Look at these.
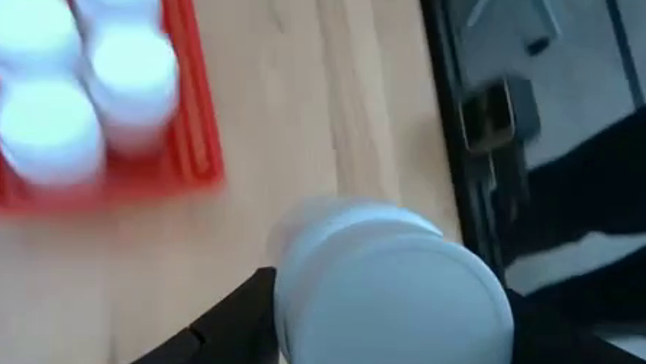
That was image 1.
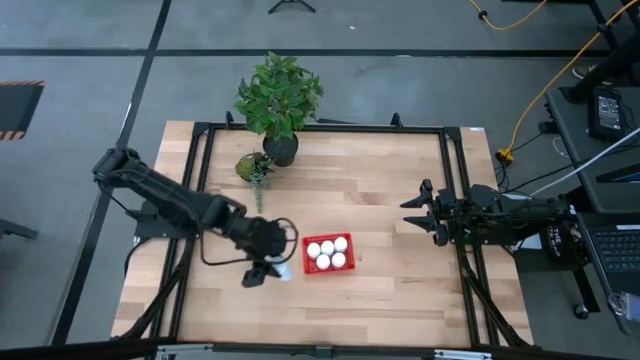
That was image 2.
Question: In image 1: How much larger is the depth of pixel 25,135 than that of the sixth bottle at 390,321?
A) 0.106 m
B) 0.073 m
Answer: A) 0.106 m

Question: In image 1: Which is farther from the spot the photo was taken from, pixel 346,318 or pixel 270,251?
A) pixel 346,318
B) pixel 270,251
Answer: B) pixel 270,251

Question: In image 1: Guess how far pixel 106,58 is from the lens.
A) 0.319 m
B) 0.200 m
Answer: B) 0.200 m

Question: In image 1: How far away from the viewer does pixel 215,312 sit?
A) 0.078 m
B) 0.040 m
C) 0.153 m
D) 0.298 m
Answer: A) 0.078 m

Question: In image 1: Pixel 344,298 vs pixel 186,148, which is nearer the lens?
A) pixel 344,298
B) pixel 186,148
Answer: A) pixel 344,298

